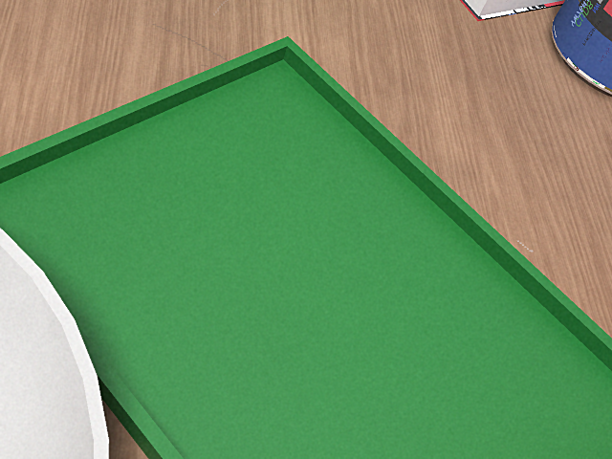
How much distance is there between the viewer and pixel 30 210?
24.3 cm

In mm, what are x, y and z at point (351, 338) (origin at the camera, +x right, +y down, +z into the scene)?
(14, 34, 244)

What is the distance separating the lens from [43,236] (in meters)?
0.239

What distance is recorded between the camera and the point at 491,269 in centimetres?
27.5

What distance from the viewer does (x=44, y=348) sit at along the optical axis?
0.182 m

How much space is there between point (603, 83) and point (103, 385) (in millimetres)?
255

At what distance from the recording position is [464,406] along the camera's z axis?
0.787 ft

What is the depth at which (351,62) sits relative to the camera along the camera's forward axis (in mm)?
327

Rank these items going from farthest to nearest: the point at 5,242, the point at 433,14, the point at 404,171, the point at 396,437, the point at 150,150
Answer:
the point at 433,14, the point at 404,171, the point at 150,150, the point at 396,437, the point at 5,242

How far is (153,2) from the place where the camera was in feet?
1.047

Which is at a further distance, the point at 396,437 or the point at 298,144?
the point at 298,144

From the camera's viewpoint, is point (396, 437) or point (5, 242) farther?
point (396, 437)

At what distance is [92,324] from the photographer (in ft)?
0.741

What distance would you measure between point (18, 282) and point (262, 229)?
3.68 inches

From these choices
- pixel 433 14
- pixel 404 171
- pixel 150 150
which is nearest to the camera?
pixel 150 150

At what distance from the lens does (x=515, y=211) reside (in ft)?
0.981

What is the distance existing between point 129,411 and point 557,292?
0.147 m

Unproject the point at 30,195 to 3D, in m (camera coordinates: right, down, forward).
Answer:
(-0.086, -0.011, 0.247)

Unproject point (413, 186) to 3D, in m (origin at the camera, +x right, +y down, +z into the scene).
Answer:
(0.039, -0.016, 0.289)

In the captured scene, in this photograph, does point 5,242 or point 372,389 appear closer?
point 5,242

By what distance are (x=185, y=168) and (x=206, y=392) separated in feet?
0.268

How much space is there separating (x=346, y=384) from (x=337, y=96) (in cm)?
11.7
